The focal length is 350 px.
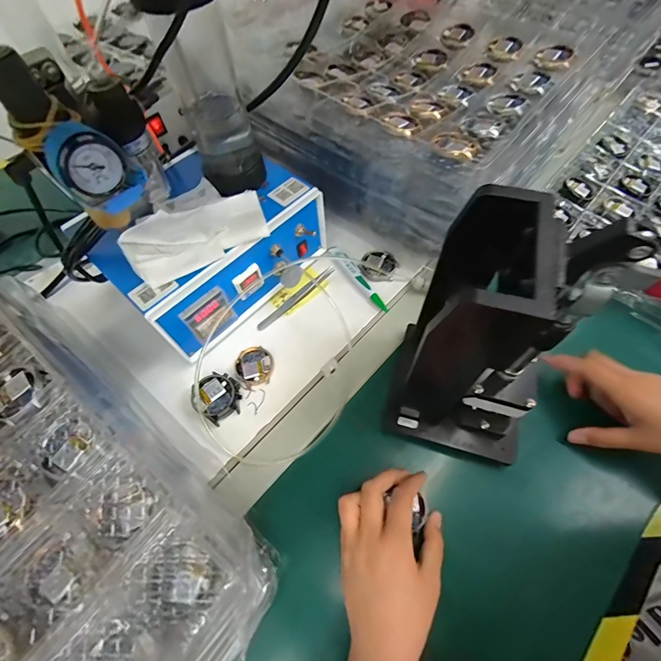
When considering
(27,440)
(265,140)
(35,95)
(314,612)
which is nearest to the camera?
(35,95)

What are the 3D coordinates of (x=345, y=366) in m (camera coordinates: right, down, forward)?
(0.018, 0.042, 0.404)

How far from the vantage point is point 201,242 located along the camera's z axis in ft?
1.113

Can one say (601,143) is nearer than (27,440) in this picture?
No

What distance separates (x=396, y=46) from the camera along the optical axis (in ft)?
1.619

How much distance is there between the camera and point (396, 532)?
29.4cm

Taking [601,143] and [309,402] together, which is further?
[601,143]

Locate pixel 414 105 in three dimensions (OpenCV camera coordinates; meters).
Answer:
(0.100, -0.268, 0.415)

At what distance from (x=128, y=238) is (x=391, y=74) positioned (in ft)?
1.296

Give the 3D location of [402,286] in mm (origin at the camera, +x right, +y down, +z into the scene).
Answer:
(94, -58, 454)

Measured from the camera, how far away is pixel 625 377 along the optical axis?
13.15 inches

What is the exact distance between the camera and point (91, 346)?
0.420 meters

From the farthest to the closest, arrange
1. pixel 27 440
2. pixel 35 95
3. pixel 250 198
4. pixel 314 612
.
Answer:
pixel 314 612
pixel 250 198
pixel 27 440
pixel 35 95

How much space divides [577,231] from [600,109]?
0.890ft

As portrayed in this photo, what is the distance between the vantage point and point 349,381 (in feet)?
1.297

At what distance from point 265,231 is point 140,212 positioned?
0.428ft

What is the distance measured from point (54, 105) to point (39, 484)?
0.276 meters

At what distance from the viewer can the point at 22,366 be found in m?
0.289

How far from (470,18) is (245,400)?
2.718 feet

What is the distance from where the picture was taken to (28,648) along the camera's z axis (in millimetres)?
214

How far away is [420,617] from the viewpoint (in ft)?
0.853

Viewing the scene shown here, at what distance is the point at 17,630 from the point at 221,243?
31.5 cm

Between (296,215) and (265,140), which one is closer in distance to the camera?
(296,215)
